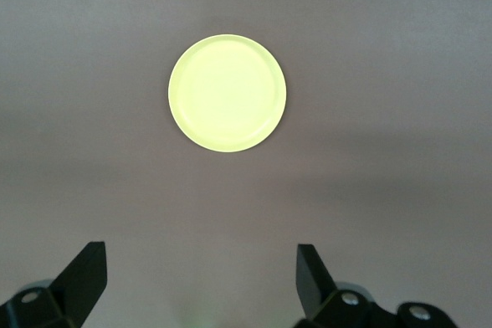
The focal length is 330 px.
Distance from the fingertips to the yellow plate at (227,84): 38.3 cm.
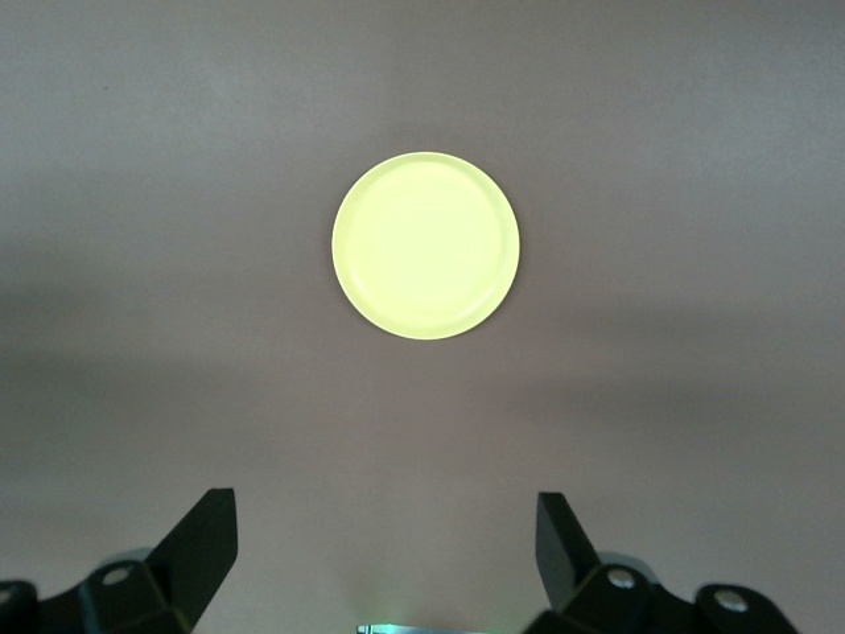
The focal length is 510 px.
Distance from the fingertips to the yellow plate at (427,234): 38.2 cm.
